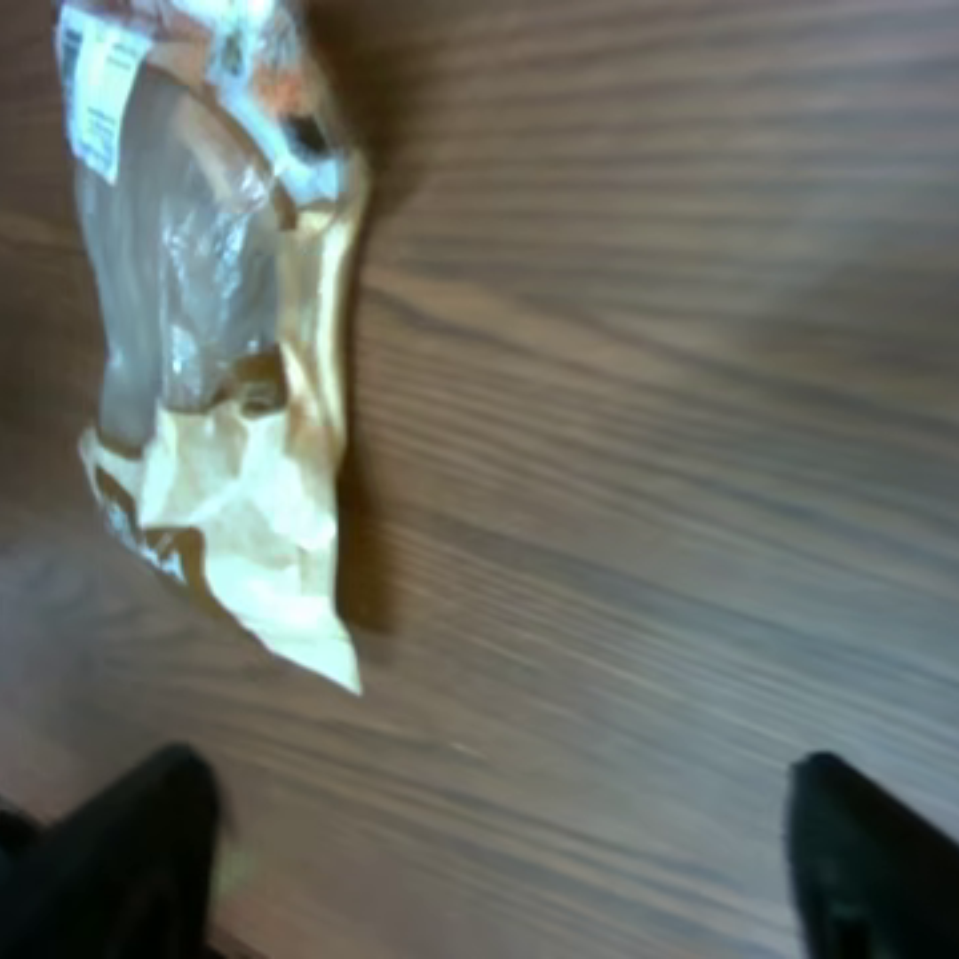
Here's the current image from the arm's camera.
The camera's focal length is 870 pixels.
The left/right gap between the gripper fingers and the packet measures 3.0 in to the left.
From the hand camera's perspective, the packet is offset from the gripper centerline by 2.1 in up.
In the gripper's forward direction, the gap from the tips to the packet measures 6.2 in.
